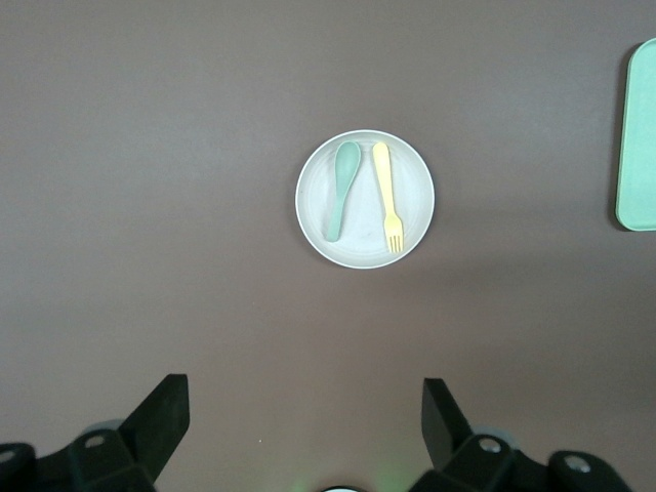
Input: If the fingertips moved straight toward the plate at (x=361, y=246) and could travel 30 centimeters, would they reach it?
Output: No.
Input: Does steering the gripper right carry it away from the pale yellow fork at (x=393, y=224)?
Output: No.
Input: As seen in this image, should the gripper go down or up to line up with the pale yellow fork at (x=393, y=224)?
Output: Up.
